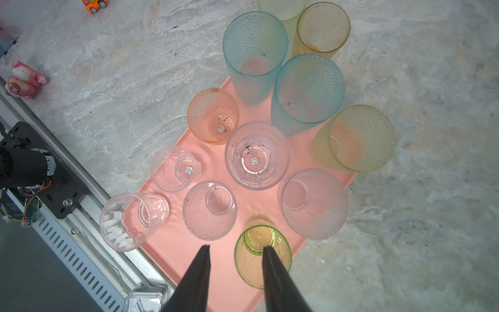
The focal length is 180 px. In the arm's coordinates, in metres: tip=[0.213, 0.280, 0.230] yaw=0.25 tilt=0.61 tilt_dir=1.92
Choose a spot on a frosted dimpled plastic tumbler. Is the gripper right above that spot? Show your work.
Frosted dimpled plastic tumbler: pixel (255, 37)
Spot straight below the gripper: (243, 204)
Error right in the picture ≈ 0.020 m
Error up in the picture ≈ 0.200 m
Picture right, in the arm's axes = (cos(yaw), sin(yaw)) = (cos(0.25), sin(0.25)) = (0.969, 0.247)
Picture up, in the arm's axes = (-sin(yaw), cos(yaw)) = (-0.247, 0.969)
Move = error right × picture right + error up × picture up = 0.020 × (0.969, 0.247) + 0.200 × (-0.247, 0.969) = (-0.030, 0.199) m
New position = tip + move = (0.213, 0.280) + (-0.030, 0.199) = (0.183, 0.479) m
Length of the move = √((-0.030)² + 0.199²) = 0.201 m
Lined up (within 0.02 m)? 0.201 ≥ 0.02, so no
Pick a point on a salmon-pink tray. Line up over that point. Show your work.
Salmon-pink tray: pixel (172, 246)
Spot straight below the gripper: (243, 204)
Error right in the picture ≈ -0.125 m
Error up in the picture ≈ -0.067 m
Picture right, in the arm's axes = (cos(yaw), sin(yaw)) = (cos(0.25), sin(0.25)) = (0.969, 0.247)
Picture up, in the arm's axes = (-sin(yaw), cos(yaw)) = (-0.247, 0.969)
Move = error right × picture right + error up × picture up = -0.125 × (0.969, 0.247) + (-0.067) × (-0.247, 0.969) = (-0.105, -0.096) m
New position = tip + move = (0.213, 0.280) + (-0.105, -0.096) = (0.108, 0.184) m
Length of the move = √((-0.105)² + (-0.096)²) = 0.142 m
Already lined up (within 0.02 m)? 0.142 ≥ 0.02, so no
